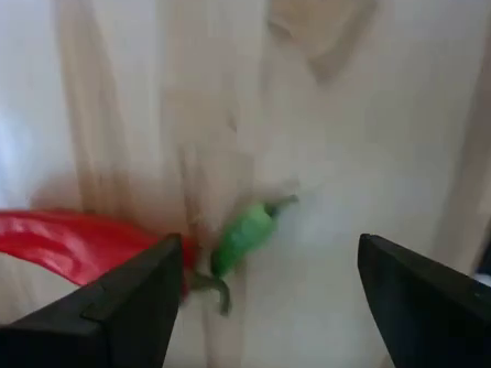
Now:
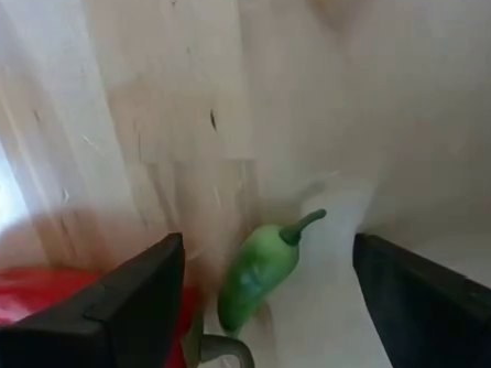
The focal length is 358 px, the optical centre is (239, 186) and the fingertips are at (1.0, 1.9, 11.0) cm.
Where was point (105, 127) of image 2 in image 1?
[152, 116]
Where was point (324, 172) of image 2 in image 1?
[300, 170]
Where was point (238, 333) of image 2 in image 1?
[222, 276]
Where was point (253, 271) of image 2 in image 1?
[241, 233]
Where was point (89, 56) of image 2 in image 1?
[153, 69]
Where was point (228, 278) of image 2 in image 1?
[221, 236]
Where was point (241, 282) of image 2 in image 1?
[231, 240]
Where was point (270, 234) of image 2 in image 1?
[257, 207]
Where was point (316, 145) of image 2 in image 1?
[298, 152]
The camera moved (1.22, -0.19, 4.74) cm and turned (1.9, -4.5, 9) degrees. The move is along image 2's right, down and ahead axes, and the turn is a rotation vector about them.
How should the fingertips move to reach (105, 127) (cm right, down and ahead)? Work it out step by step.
Match in image 1: (152, 116)
Lens distortion: small
Corrected for the turn = (152, 116) rotated by (-1.9, 4.5, -9) degrees = (173, 141)
Disparity in x = 173 - 105 = 68 px
Pixels from centre = 173 - 239 = -66 px
Depth = (focal length * move right - pixels from centre * move ahead) / disparity = (358 * 1.22 - (-66) * 4.74) / 68 = (436.76 - (-312.84)) / 68 = 749.6 / 68 = 11.0 cm
Right of the camera = (x - centre x) * depth / focal length = (105 - 239) * 11.0 / 358 = -4.1 cm
Down from the camera = (y - centre y) * depth / focal length = (127 - 186) * 11.0 / 358 = -1.8 cm
From the fingertips = (right, down, depth) - fingertips = (-4.1, -1.8, 11.0) - (1.0, 1.9, 11.0) = (-5.1, -3.7, 0.0) cm
If I closed now, would that point be between the fingertips? no
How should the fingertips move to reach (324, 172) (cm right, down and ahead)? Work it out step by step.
Match in image 1: (300, 170)
Lens distortion: small
Corrected for the turn = (300, 170) rotated by (-1.9, 4.5, -9) degrees = (327, 170)
Disparity in x = 327 - 324 = 3 px, too small to triangulate
Depth by eye: about 10.1 cm
Right of the camera = (x - centre x) * depth / focal length = (324 - 239) * 10.1 / 358 = 2.4 cm
Down from the camera = (y - centre y) * depth / focal length = (172 - 186) * 10.1 / 358 = -0.4 cm
From the fingertips = (right, down, depth) - fingertips = (2.4, -0.4, 10.1) - (1.0, 1.9, 11.0) = (1.4, -2.3, -0.9) cm
If I closed now, would that point be between the fingertips? no
